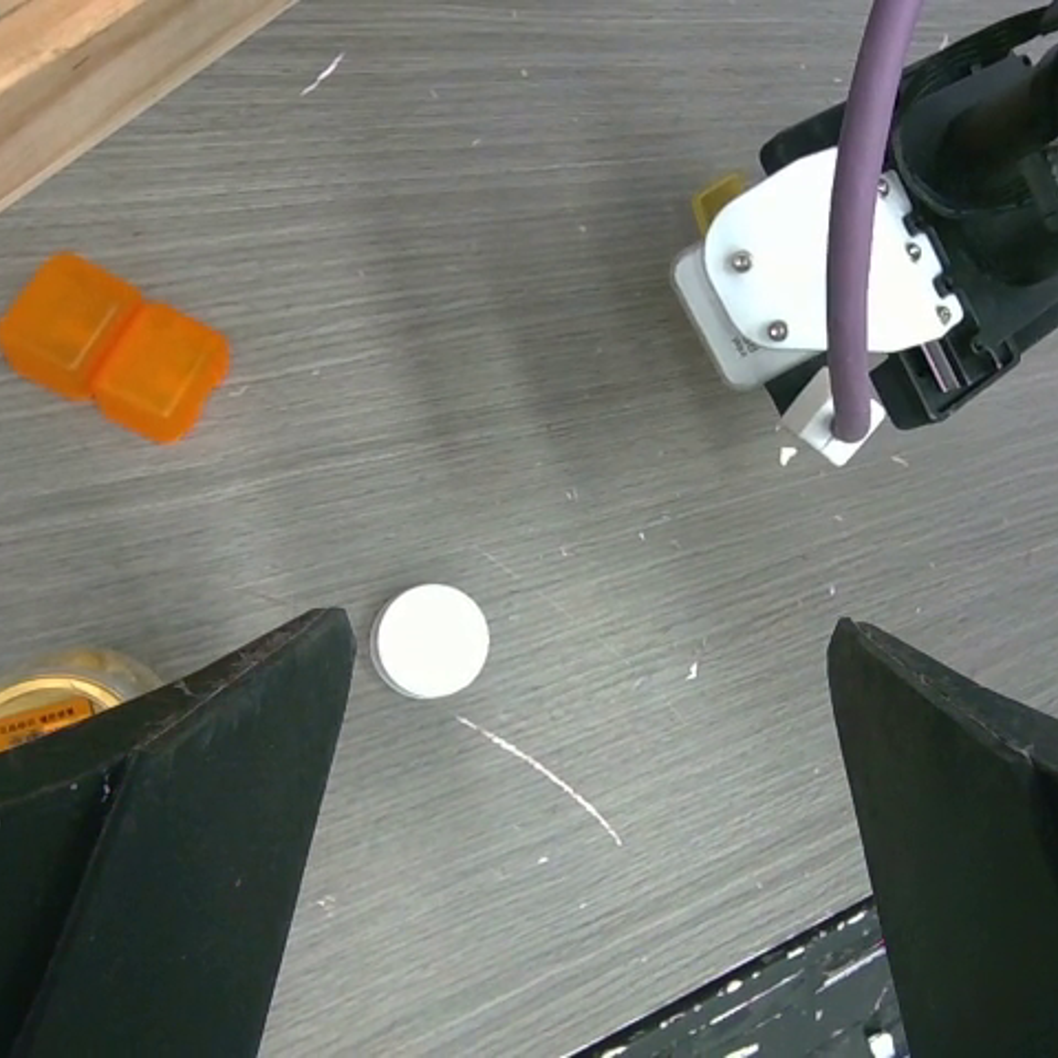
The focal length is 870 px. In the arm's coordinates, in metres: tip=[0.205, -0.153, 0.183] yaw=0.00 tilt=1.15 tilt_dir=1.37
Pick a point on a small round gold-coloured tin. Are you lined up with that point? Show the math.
Small round gold-coloured tin: at (62, 688)
Where the gripper would land if it went straight down: (402, 677)
Offset right in the image ≈ -0.088 m
Offset up in the image ≈ -0.010 m
Image right, in the arm's axes = (cos(yaw), sin(yaw)) = (cos(0.00), sin(0.00)) = (1.000, 0.000)
Image up, in the arm's axes = (-sin(yaw), cos(yaw)) = (0.000, 1.000)
Move = offset right × image right + offset up × image up = -0.088 × (1.000, 0.000) + (-0.010) × (0.000, 1.000) = (-0.088, -0.010) m
Goal = tip + move = (0.205, -0.153) + (-0.088, -0.010) = (0.117, -0.163) m
Length of the move = √((-0.088)² + (-0.010)²) = 0.089 m
Lined up (within 0.02 m)? 0.089 ≥ 0.02, so no
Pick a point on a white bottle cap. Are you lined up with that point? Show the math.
White bottle cap: at (430, 640)
Where the gripper would land if it went straight down: (402, 677)
Offset right in the image ≈ 0.009 m
Offset up in the image ≈ 0.012 m
Image right, in the arm's axes = (cos(yaw), sin(yaw)) = (cos(0.00), sin(0.00)) = (1.000, 0.000)
Image up, in the arm's axes = (-sin(yaw), cos(yaw)) = (0.000, 1.000)
Move = offset right × image right + offset up × image up = 0.009 × (1.000, 0.000) + 0.012 × (0.000, 1.000) = (0.009, 0.012) m
Goal = tip + move = (0.205, -0.153) + (0.009, 0.012) = (0.214, -0.141) m
Length of the move = √(0.009² + 0.012²) = 0.015 m
Lined up (within 0.02 m)? 0.015 < 0.02, so yes
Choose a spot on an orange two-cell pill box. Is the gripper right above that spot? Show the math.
Orange two-cell pill box: at (78, 331)
Where the gripper would land if it went straight down: (402, 677)
Offset right in the image ≈ -0.106 m
Offset up in the image ≈ 0.098 m
Image right, in the arm's axes = (cos(yaw), sin(yaw)) = (cos(0.00), sin(0.00)) = (1.000, 0.000)
Image up, in the arm's axes = (-sin(yaw), cos(yaw)) = (0.000, 1.000)
Move = offset right × image right + offset up × image up = -0.106 × (1.000, 0.000) + 0.098 × (0.000, 1.000) = (-0.106, 0.098) m
Goal = tip + move = (0.205, -0.153) + (-0.106, 0.098) = (0.099, -0.055) m
Length of the move = √((-0.106)² + 0.098²) = 0.144 m
Lined up (within 0.02 m)? 0.144 ≥ 0.02, so no
